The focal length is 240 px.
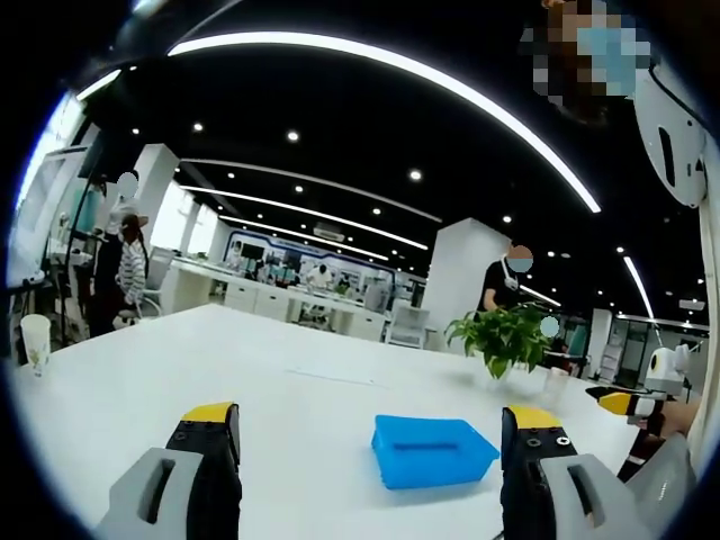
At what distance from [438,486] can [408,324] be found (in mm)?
2923

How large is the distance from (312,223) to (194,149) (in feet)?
10.478

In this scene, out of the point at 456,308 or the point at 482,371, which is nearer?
the point at 482,371

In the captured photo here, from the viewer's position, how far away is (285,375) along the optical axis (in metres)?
0.504

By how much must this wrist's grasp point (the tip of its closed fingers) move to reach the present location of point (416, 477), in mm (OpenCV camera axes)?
(49, 165, 109)

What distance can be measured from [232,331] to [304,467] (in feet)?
1.997

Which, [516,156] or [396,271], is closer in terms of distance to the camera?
[516,156]

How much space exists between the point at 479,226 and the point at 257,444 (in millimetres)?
3684

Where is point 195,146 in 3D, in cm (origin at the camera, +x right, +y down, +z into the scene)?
(-291.3, -241.2, 247.6)

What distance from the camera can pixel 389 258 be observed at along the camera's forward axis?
533.0cm

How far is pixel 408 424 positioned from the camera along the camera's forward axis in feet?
1.095

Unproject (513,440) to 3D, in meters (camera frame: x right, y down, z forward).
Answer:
(0.057, 0.060, 0.071)

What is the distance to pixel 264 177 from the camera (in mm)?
3647

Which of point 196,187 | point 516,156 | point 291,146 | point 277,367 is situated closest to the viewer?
point 277,367

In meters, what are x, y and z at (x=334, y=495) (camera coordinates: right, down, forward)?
(-0.044, 0.225, 0.193)

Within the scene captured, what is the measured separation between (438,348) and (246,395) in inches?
113.70

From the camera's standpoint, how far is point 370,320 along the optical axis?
9.538 feet

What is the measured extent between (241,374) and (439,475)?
0.417 m

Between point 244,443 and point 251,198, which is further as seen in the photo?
point 251,198

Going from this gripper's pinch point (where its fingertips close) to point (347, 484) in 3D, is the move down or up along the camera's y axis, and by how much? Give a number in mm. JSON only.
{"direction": "down", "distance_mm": 170}

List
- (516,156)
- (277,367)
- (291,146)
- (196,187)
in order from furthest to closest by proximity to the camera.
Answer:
1. (196,187)
2. (291,146)
3. (516,156)
4. (277,367)

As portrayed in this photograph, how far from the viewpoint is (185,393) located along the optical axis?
271mm

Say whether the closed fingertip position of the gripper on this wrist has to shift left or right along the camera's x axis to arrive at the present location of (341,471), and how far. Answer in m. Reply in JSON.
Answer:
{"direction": "left", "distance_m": 0.045}

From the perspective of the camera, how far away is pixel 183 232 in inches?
169.06

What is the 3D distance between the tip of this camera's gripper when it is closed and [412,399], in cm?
49.2

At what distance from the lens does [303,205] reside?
472.7 cm

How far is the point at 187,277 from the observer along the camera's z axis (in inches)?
91.44
